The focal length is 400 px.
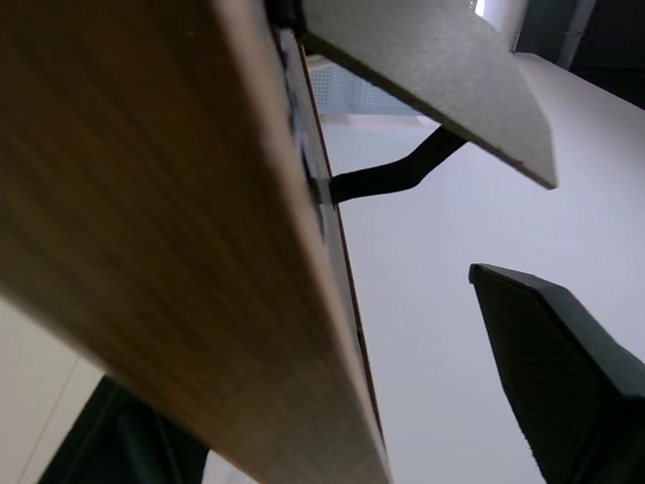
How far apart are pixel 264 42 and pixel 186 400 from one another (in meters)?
0.051

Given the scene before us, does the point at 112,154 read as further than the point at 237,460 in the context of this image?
No

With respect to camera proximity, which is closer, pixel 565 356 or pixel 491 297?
pixel 565 356

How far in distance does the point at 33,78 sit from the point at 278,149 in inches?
0.83

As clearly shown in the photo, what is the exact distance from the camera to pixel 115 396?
6.2 cm

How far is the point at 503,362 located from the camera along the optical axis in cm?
8.5

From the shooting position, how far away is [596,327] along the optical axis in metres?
0.067

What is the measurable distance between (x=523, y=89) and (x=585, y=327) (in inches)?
1.78

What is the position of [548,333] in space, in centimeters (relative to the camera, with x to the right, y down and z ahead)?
(4.0, 1.6, 6.8)

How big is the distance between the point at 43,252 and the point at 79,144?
0.60 inches

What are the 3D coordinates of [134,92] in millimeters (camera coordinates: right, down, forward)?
(-15, -12, 33)

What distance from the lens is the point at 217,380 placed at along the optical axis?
0.199 feet

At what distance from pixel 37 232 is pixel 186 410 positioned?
1.42 inches

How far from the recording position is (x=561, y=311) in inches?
2.72

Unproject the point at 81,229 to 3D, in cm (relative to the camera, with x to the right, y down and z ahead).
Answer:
(-2.3, -0.1, 3.8)

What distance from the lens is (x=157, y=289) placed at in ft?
0.154

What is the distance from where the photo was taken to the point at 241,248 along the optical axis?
0.142 ft

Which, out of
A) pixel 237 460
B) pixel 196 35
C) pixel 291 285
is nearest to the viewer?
pixel 196 35

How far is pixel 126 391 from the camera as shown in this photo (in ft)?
0.201

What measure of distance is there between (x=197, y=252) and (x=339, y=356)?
30 millimetres

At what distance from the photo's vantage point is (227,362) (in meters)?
0.059

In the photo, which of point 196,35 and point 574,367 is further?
point 574,367

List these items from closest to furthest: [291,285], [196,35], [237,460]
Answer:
[196,35]
[291,285]
[237,460]
